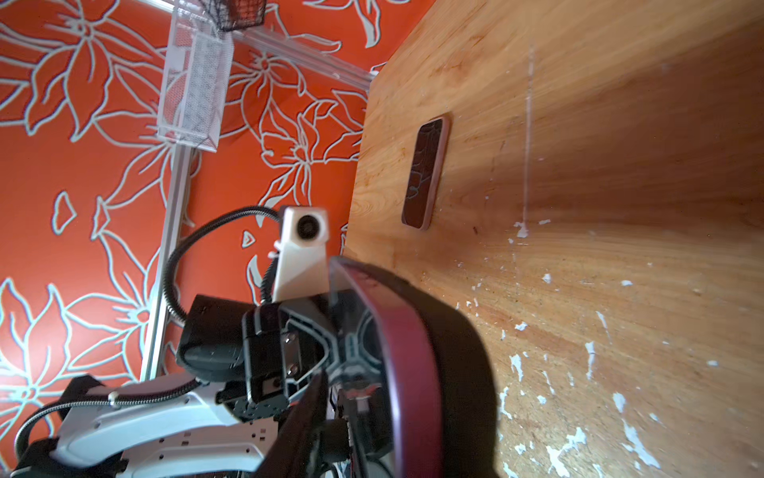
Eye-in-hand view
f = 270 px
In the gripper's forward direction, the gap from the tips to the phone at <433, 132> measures 13.3 in.
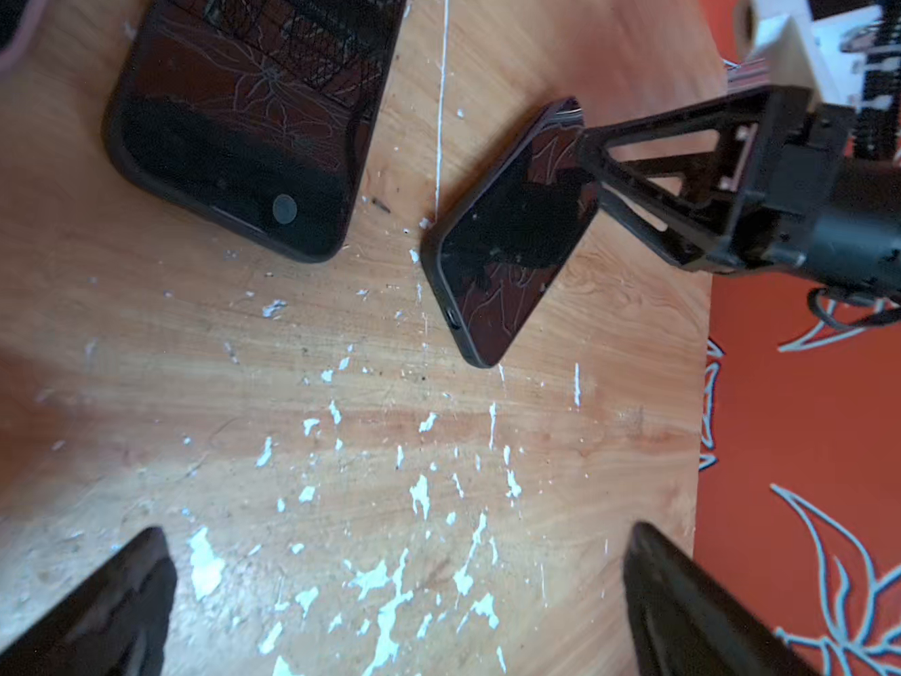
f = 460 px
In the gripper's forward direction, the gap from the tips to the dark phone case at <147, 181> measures 2.0 in.
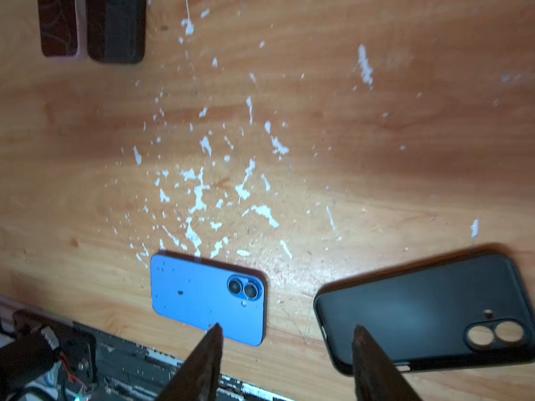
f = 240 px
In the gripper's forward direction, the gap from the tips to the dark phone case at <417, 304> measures 2.7 in.
